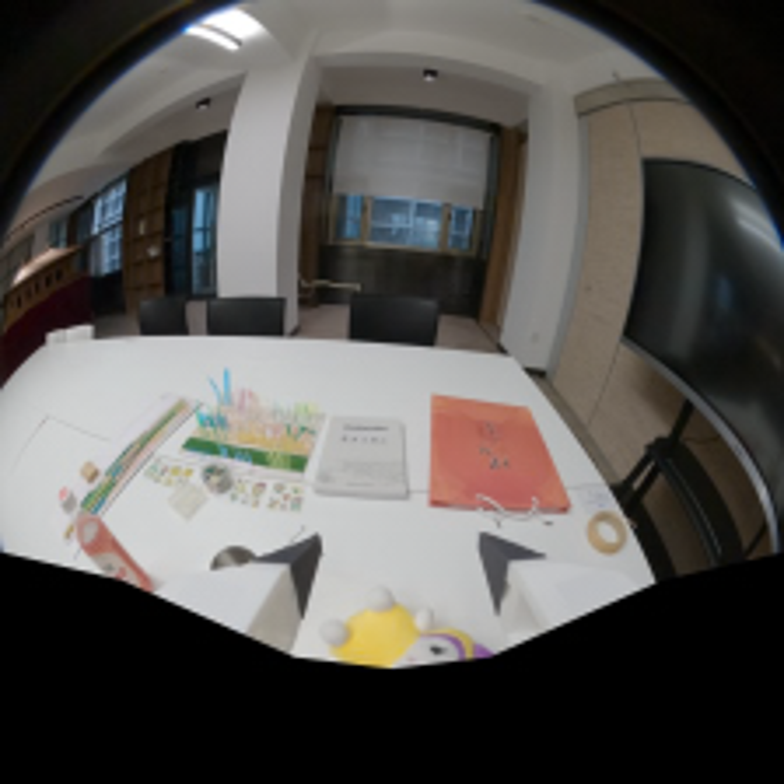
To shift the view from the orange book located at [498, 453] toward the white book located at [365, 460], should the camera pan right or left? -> left
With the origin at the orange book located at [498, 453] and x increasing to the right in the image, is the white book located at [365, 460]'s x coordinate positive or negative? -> negative
